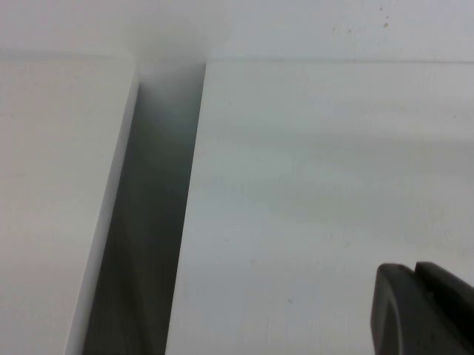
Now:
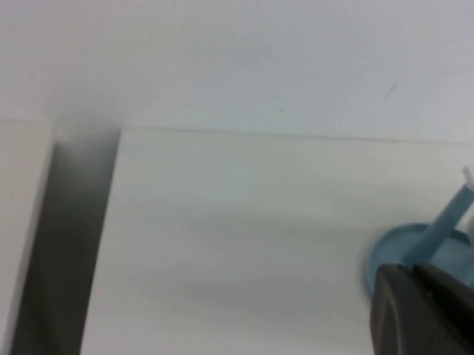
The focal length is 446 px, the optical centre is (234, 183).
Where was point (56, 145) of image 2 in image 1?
[140, 86]
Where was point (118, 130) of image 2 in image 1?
[204, 64]
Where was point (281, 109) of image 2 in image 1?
[387, 25]
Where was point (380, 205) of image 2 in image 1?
out of view
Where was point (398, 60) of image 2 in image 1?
out of view
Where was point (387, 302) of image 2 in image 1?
on the gripper
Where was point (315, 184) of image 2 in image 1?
[434, 102]
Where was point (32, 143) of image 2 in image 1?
[118, 77]
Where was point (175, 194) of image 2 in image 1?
[270, 115]
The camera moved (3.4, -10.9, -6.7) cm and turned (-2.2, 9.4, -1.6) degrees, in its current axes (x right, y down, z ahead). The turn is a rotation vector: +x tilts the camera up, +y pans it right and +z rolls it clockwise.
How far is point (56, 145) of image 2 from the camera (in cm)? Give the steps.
In image 1: (140, 86)
Lens distortion: small
Without the rotation = (140, 86) rotated by (2.2, -9.4, 1.6) degrees = (62, 59)
Shift in y = 59 - 145 = -86 px
Pixels from centre = 59 - 183 = -124 px
Depth = (focal length × move down - pixels from centre × move ahead) / shift = (446 × (-10.9) - (-124) × (-6.7)) / (-86) = (-4861.4 - 830.8) / (-86) = -5692.2 / (-86) = 66.2 cm
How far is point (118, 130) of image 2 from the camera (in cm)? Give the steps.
In image 1: (204, 64)
Lens distortion: small
Without the rotation = (204, 64) rotated by (2.2, -9.4, 1.6) degrees = (132, 40)
Shift in y = 40 - 130 = -90 px
Pixels from centre = 40 - 183 = -143 px
Depth = (focal length × move down - pixels from centre × move ahead) / shift = (446 × (-10.9) - (-143) × (-6.7)) / (-90) = (-4861.4 - 958.1) / (-90) = -5819.5 / (-90) = 64.7 cm
